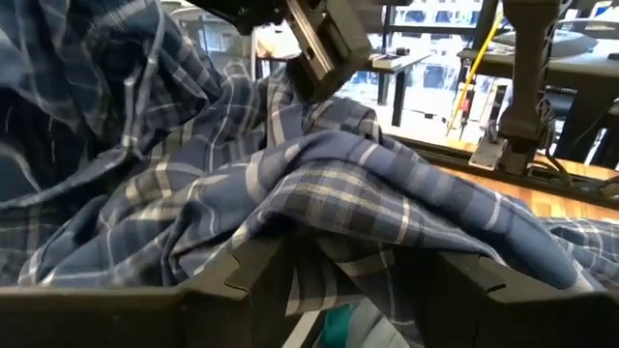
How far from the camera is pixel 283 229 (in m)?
0.087

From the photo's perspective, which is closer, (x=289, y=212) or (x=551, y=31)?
(x=289, y=212)

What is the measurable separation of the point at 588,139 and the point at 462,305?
1.081 metres

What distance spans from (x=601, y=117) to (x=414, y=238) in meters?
1.048

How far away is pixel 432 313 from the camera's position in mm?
76

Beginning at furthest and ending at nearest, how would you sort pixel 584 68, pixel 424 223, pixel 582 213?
pixel 584 68
pixel 582 213
pixel 424 223

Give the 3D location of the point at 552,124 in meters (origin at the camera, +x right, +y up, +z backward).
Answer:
(0.457, 0.101, -0.588)

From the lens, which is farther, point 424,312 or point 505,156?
point 505,156

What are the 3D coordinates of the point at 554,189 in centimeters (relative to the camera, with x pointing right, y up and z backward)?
(50.5, -2.6, -64.5)

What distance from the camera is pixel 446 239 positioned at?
0.075m

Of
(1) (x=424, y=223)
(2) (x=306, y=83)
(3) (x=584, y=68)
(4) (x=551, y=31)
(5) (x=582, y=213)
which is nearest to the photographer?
(1) (x=424, y=223)

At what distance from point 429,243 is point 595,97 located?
1.044 m

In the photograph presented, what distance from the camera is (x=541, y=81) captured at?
493 millimetres

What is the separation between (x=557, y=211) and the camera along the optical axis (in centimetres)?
59.8

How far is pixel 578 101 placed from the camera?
83.6 cm

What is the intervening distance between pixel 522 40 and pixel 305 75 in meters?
0.435

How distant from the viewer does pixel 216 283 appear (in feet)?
0.201

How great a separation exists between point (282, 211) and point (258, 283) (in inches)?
0.90

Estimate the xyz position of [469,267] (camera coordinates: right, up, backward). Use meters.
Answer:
(0.033, -0.019, -0.066)

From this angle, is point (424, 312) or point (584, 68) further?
point (584, 68)

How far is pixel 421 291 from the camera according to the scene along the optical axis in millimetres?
83

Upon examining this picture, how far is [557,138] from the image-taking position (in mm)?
899
